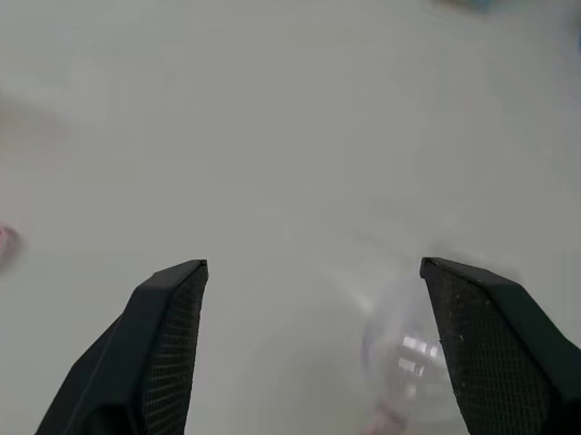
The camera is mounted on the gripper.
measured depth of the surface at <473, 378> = 3.1 inches.
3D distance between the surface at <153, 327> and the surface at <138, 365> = 0.3 inches.
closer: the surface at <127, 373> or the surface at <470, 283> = The surface at <127, 373>.
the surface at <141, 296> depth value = 2.9 inches.
